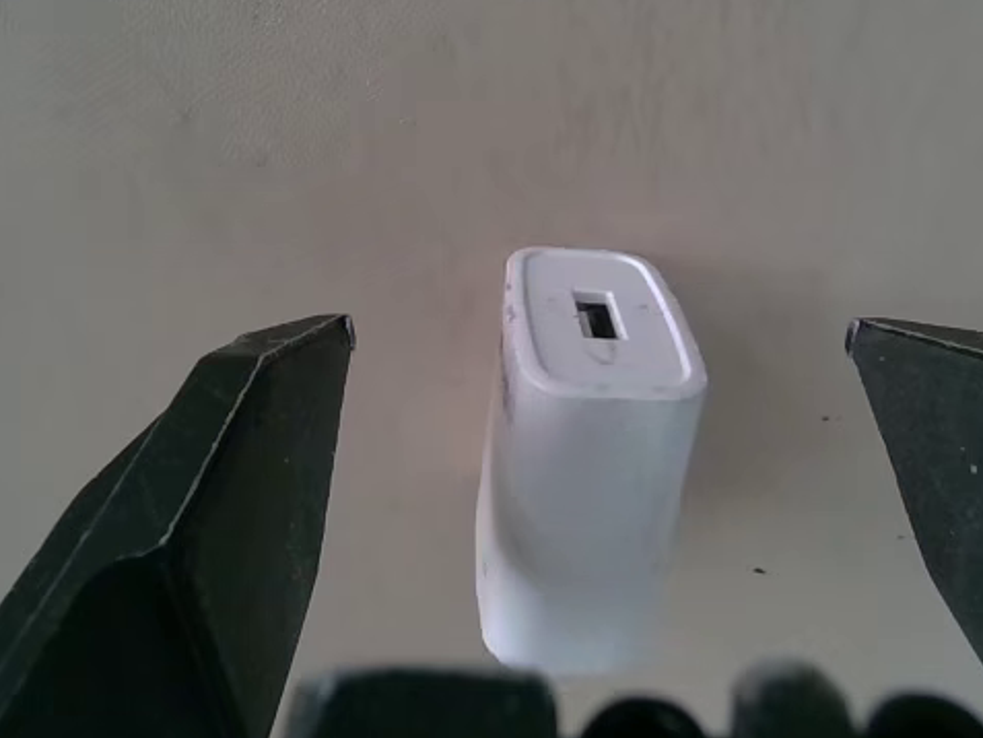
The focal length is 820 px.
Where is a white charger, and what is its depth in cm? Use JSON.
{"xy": [588, 462], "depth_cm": 9.6}
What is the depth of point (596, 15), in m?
0.115
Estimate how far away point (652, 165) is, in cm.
12.5
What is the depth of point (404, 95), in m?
0.117
